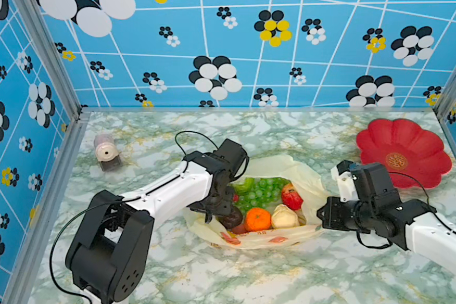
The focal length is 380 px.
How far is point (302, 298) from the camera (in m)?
0.86
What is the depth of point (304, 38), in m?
1.07
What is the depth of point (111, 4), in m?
0.99
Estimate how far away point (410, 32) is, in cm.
105.1
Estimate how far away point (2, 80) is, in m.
0.90
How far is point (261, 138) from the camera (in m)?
1.16
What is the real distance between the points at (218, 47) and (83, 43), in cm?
38.1
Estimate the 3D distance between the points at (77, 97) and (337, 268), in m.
0.93
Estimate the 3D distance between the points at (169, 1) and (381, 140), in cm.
72.0
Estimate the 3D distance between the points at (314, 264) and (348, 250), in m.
0.09
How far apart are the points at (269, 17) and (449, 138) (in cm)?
69.5
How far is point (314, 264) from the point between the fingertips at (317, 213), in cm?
12.7
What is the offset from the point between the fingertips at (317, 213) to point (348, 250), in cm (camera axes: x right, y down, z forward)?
8.3, 9.7, 4.0
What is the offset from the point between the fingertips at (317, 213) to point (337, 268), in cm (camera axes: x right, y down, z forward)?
4.8, 13.3, 1.2
